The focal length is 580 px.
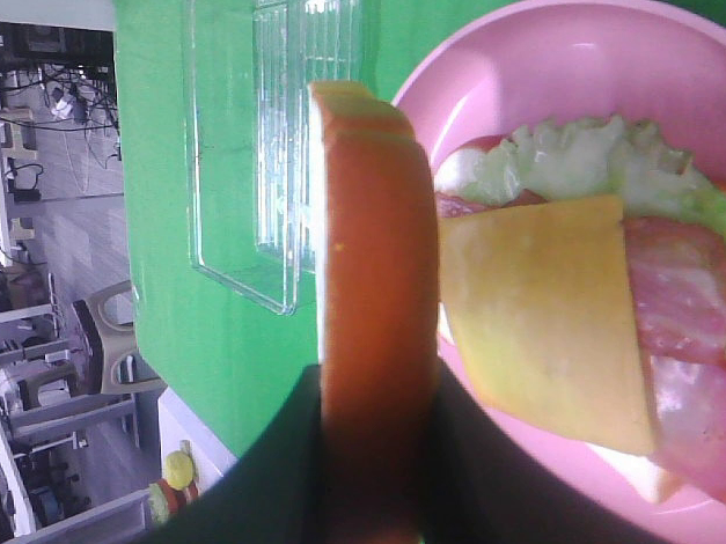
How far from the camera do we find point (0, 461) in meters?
2.586

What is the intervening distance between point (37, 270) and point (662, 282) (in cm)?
526.0

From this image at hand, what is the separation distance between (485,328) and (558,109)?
9.0 cm

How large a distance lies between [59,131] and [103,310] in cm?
206.7

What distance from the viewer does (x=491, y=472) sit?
77mm

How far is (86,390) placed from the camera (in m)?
2.199

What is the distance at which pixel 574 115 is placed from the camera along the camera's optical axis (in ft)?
0.716

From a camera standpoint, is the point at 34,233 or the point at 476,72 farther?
the point at 34,233

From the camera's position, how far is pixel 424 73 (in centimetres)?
24.1

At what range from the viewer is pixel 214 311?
0.518 m

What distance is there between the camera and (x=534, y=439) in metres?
0.255

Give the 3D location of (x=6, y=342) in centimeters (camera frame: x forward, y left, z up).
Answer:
(452.4, 274.9, -53.8)

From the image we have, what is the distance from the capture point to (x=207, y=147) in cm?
40.3

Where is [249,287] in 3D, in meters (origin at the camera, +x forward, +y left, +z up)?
(0.359, 0.070, -0.010)

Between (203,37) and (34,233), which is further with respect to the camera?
(34,233)

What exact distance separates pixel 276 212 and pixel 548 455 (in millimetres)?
241

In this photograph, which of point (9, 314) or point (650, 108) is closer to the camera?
point (650, 108)

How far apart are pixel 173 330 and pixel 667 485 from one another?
505 mm

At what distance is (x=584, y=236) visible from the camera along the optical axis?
7.52 inches

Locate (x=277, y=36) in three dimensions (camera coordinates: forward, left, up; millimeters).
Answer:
(377, 56, 155)

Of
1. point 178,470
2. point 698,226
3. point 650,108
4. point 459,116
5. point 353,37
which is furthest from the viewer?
point 178,470

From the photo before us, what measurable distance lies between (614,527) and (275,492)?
3.9 cm

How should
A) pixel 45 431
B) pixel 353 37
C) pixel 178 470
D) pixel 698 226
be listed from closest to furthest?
pixel 698 226 < pixel 353 37 < pixel 178 470 < pixel 45 431
